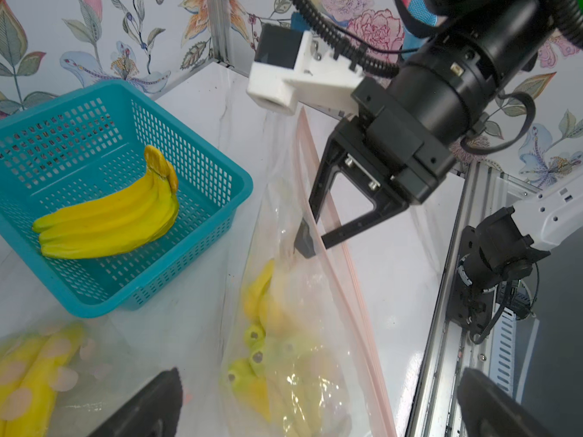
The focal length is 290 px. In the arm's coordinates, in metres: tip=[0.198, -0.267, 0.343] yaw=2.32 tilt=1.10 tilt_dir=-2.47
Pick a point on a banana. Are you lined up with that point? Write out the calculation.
Banana: at (26, 429)
Where the gripper would land if lowered vertically: (280, 432)
Gap right in the image ≈ -0.235 m
Gap up in the image ≈ -0.001 m
Image right, in the arm's axes = (cos(yaw), sin(yaw)) = (cos(2.32), sin(2.32)) = (-0.681, 0.732)
Image up, in the arm's axes = (-sin(yaw), cos(yaw)) = (-0.732, -0.681)
Move = gap right * image right + gap up * image up = -0.235 * (-0.681, 0.732) + (-0.001) * (-0.732, -0.681) = (0.161, -0.171) m
Goal = tip + move = (0.198, -0.267) + (0.161, -0.171) = (0.359, -0.438) m
Distance to move = sqrt(0.161^2 + (-0.171)^2) = 0.235 m
Lined up (within 0.02 m)? 0.235 >= 0.02, so no
